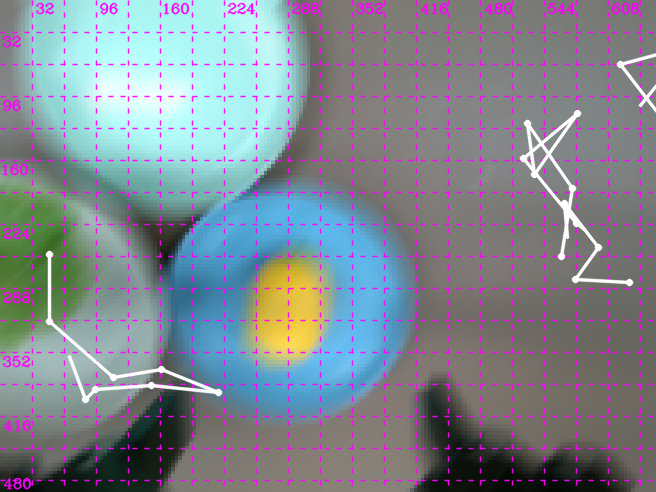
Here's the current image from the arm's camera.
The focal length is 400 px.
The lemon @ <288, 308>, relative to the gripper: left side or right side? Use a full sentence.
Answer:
The side of the gripper that the lemon @ <288, 308> is on is the left.
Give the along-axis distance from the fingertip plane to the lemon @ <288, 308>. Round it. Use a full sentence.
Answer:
The gripper's remaining advance to be level with the lemon @ <288, 308> is 5 inches.
